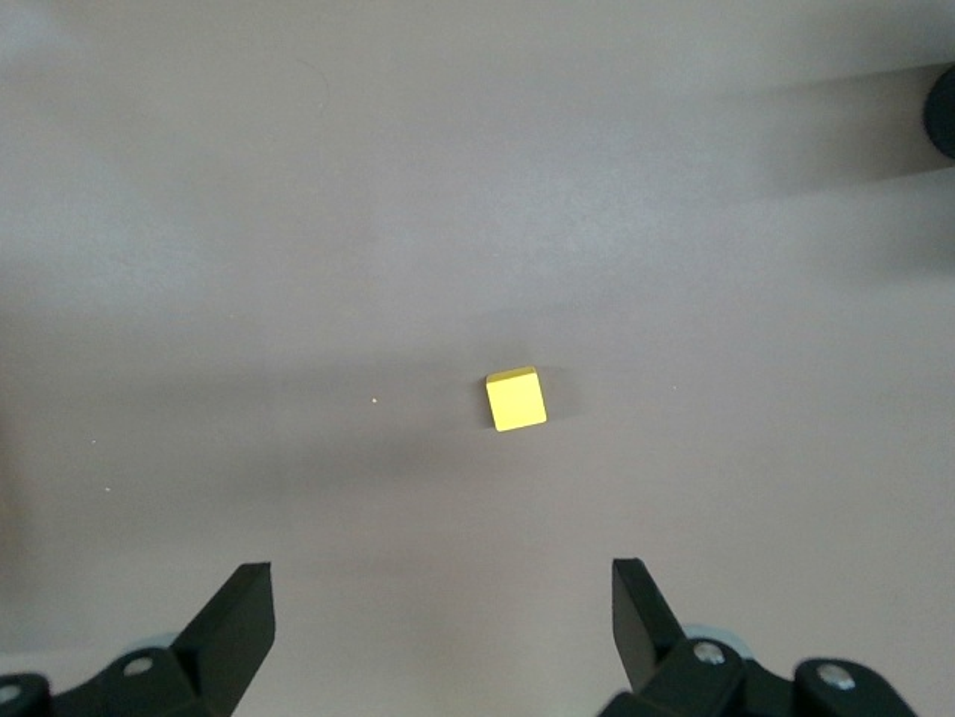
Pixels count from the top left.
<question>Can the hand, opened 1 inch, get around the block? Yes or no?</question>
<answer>no</answer>
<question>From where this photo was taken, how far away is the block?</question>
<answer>22.0 inches</answer>
